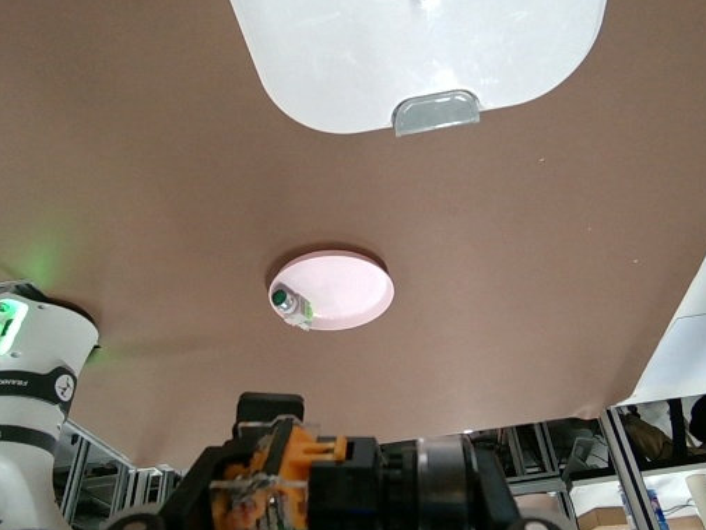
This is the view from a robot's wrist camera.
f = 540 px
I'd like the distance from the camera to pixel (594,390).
Looking through the camera, pixel (594,390) is about 118.2 centimeters away.
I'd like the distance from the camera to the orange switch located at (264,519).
Looking through the camera, the orange switch located at (264,519) is about 12.6 centimeters away.
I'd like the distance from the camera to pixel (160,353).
Looking through the camera, pixel (160,353) is about 93.4 centimeters away.
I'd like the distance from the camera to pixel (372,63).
Looking through the camera, pixel (372,63) is about 37.2 centimeters away.
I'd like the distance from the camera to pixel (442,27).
Looking through the camera, pixel (442,27) is about 35.5 centimeters away.
